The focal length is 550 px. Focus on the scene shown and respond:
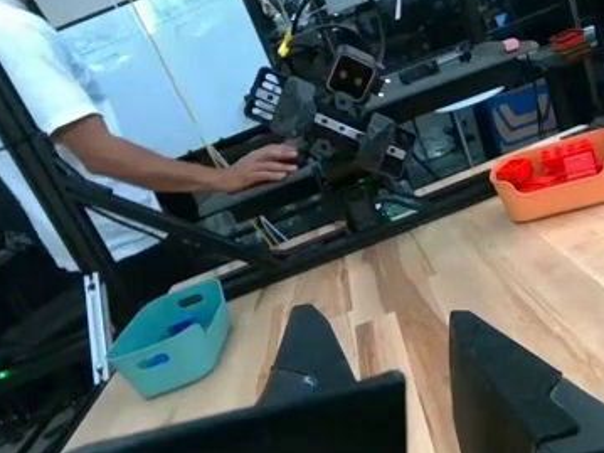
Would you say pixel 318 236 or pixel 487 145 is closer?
pixel 318 236

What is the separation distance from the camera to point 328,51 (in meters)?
0.65

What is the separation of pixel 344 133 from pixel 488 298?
9.34 inches

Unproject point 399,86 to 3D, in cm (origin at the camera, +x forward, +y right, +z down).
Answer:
(116.5, 21.3, -30.2)

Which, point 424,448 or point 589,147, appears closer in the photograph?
point 424,448

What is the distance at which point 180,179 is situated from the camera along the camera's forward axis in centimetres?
110.2

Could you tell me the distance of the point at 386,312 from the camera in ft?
1.84

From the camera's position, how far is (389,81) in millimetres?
1237

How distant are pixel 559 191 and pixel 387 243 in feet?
0.82

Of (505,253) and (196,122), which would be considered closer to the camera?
(505,253)

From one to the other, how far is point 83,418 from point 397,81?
35.66 inches

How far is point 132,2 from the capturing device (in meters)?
3.26

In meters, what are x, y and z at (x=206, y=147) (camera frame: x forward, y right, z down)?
(3.336, -0.538, -0.460)

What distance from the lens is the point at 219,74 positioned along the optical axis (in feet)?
10.96

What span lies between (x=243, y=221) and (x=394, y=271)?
0.61 meters

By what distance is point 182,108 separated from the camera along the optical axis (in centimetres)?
338.4

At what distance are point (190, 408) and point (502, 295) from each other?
321mm

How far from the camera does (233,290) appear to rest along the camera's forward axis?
801 millimetres

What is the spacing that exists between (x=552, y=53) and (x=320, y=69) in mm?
2021

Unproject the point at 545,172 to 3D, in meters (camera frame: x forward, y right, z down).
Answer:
(0.624, 0.295, -0.066)

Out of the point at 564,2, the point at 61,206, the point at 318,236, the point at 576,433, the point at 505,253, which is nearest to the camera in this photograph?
the point at 576,433

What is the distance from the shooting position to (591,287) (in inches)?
17.20

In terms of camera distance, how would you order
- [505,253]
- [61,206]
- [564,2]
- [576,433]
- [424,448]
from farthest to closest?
[564,2]
[61,206]
[505,253]
[424,448]
[576,433]
